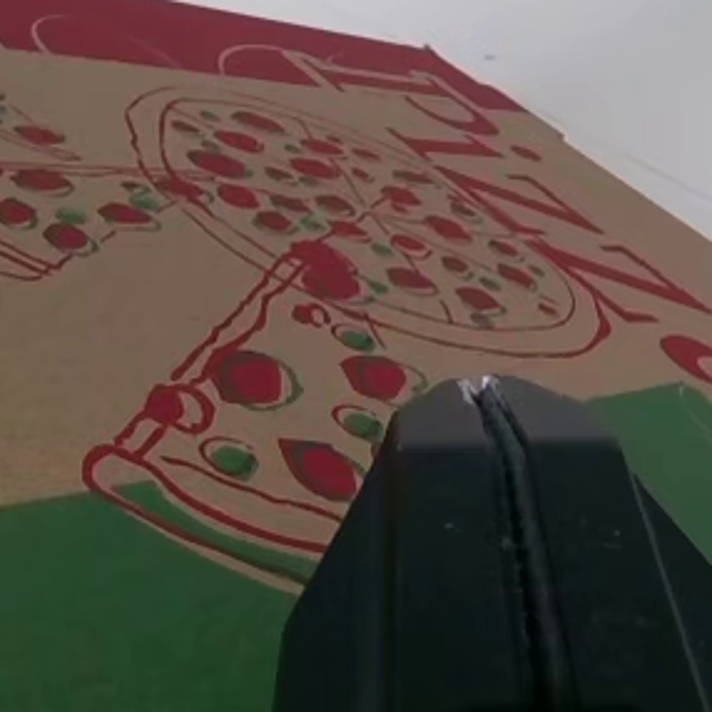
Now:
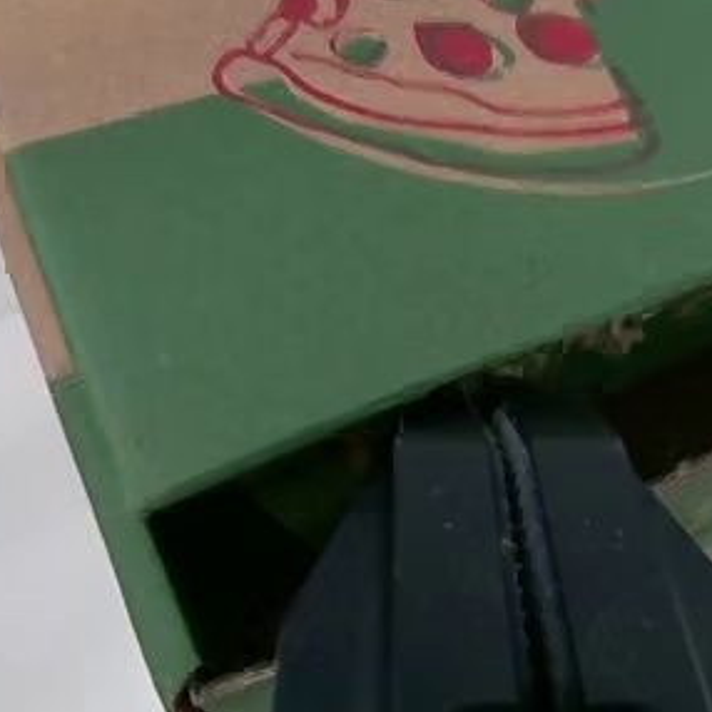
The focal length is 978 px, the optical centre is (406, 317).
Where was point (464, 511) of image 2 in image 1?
on the gripper
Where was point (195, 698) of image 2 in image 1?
on the gripper
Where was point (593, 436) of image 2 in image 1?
on the gripper
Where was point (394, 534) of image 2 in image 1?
on the gripper
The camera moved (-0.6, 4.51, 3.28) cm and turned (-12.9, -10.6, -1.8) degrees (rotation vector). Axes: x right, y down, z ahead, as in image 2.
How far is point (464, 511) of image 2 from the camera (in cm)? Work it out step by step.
Match in image 1: it moves with the camera, so can't triangulate
Depth by eye ≈ 7.3 cm
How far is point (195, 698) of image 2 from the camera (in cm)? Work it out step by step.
Match in image 1: it moves with the camera, so can't triangulate
Depth by eye ≈ 8.6 cm
